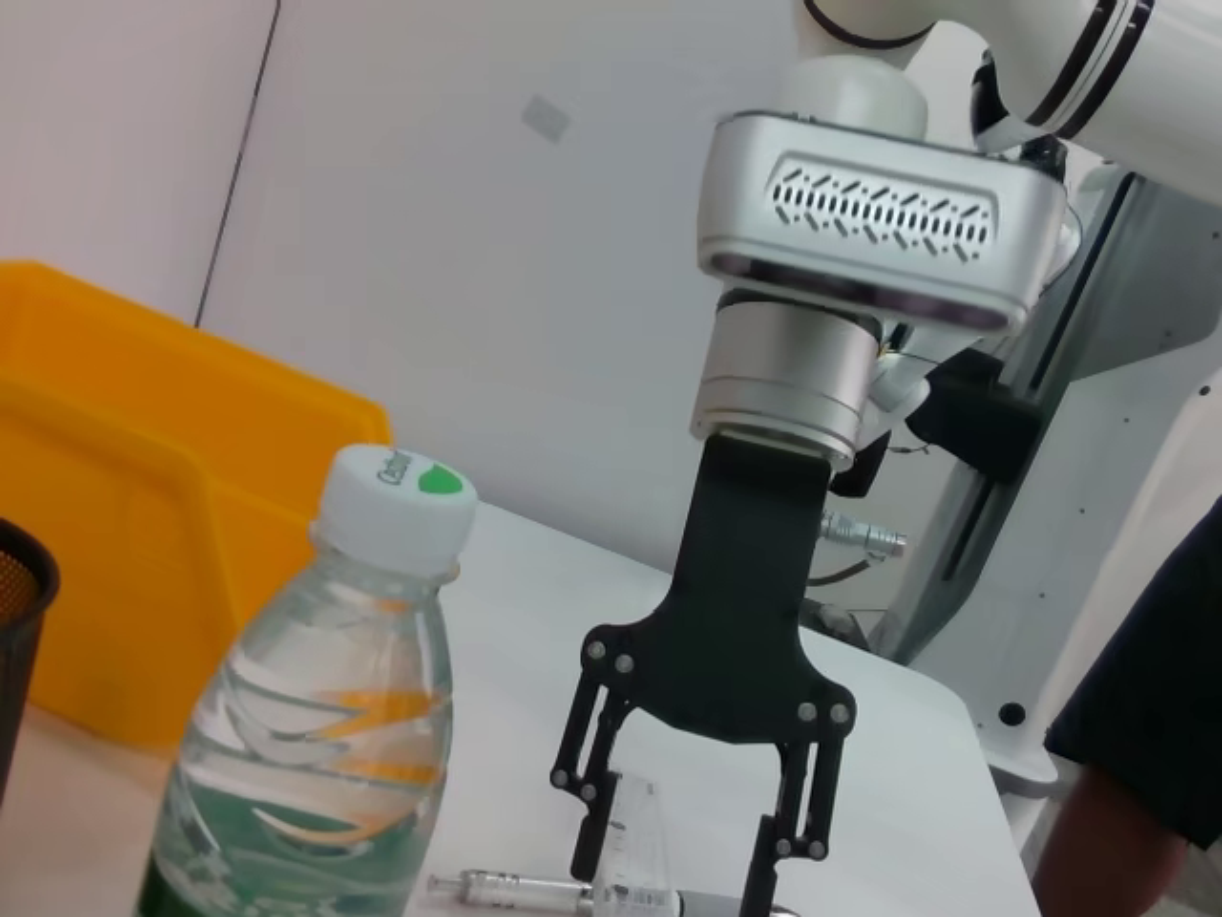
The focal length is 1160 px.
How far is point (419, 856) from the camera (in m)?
0.262
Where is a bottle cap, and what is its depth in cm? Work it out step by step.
Position in the image: (396, 511)
Edges: (325, 491), (469, 530)
Apparent size = sqrt((469 - 325)^2 + (530 - 491)^2) = 149 px
True size ≈ 3.0 cm
Depth = focal length * true size / apparent size = 1160 * 3.0 / 149 = 23.4 cm
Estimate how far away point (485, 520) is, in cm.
79.4
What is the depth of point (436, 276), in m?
0.832
